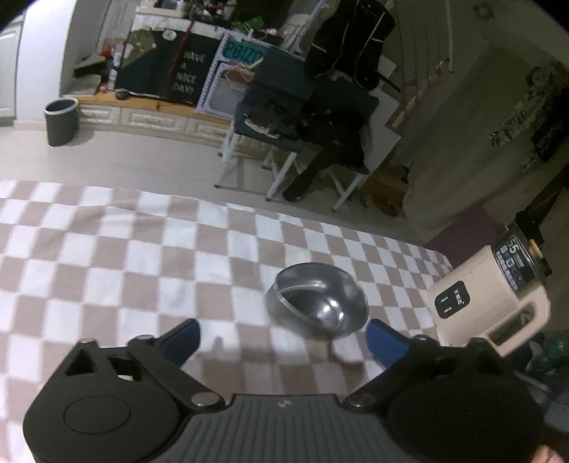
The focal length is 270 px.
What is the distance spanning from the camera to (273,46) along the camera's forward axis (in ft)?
3.835

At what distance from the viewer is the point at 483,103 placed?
165.5cm

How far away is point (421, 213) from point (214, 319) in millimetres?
2614

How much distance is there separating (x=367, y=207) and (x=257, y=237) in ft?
6.741

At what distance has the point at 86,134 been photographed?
1265 mm

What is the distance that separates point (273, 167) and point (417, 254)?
137.5 cm

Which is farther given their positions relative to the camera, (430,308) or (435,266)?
(435,266)

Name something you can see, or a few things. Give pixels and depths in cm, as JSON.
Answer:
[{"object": "checked cloth", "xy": [106, 256], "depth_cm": 22.6}, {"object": "beige jug", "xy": [487, 295], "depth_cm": 33.0}, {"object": "steel bowl", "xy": [316, 299], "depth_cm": 29.6}]

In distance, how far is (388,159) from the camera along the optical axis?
2.370 metres

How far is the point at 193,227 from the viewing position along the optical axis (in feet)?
0.974

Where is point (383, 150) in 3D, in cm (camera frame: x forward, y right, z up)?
(197.6, 83.4, 91.4)

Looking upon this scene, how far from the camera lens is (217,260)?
0.286 metres

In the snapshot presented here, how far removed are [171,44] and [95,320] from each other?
1.703 meters

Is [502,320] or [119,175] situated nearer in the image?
[502,320]

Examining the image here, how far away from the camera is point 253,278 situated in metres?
0.294

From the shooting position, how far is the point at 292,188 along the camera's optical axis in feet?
5.350

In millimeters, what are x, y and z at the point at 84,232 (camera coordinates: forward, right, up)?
(226, -214, 30)

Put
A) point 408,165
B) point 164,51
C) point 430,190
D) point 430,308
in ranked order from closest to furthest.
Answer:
point 430,308
point 164,51
point 430,190
point 408,165
